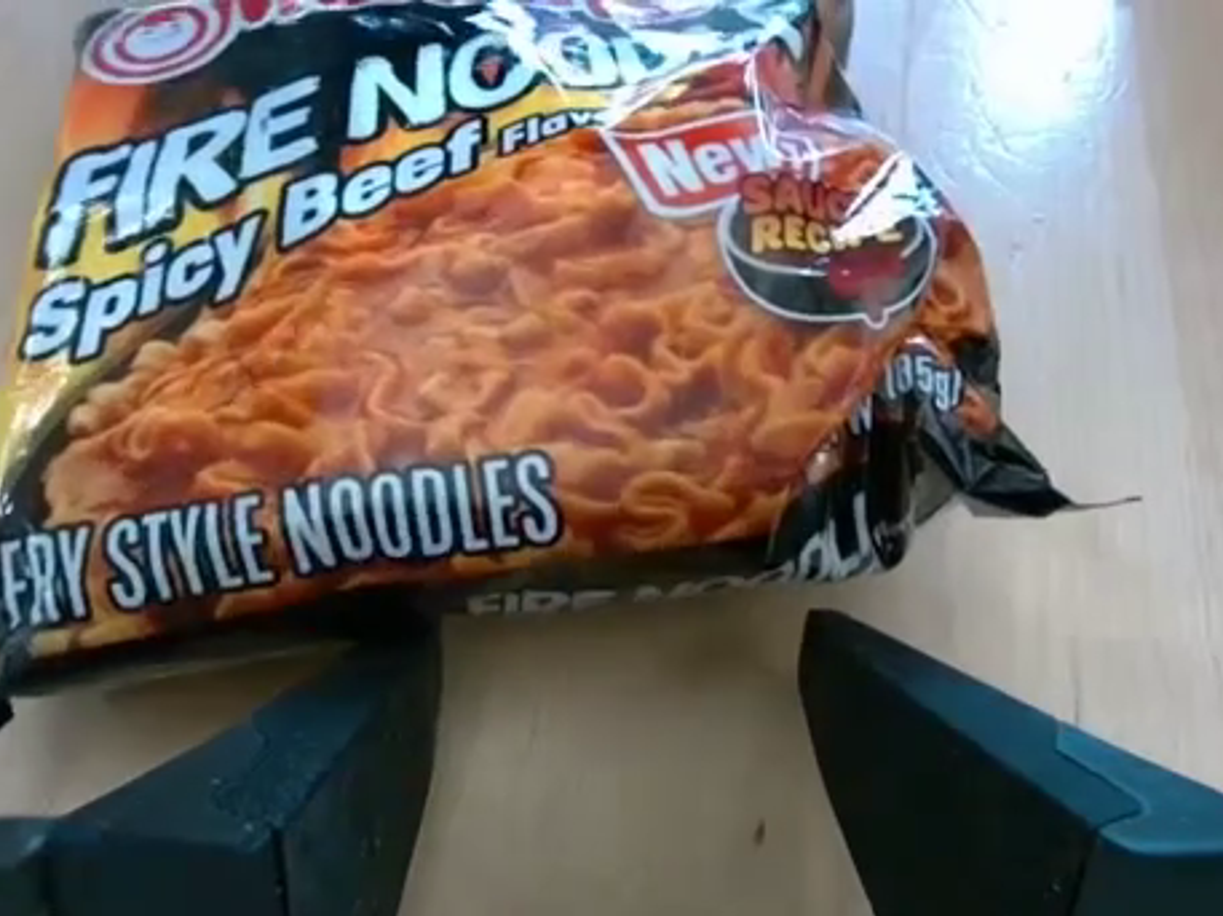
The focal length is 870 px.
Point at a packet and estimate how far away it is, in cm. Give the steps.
Location: (504, 336)
Endpoints: (6, 380), (949, 210)
Size in the image = sqrt((949 - 6)^2 + (380 - 210)^2) = 958 px
Actual size ≈ 10.7 cm
Depth = focal length * actual size / size in the image = 870 * 10.7 / 958 = 9.7 cm
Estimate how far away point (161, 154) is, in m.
0.106
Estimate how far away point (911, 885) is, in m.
0.079
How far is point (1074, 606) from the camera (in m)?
0.121
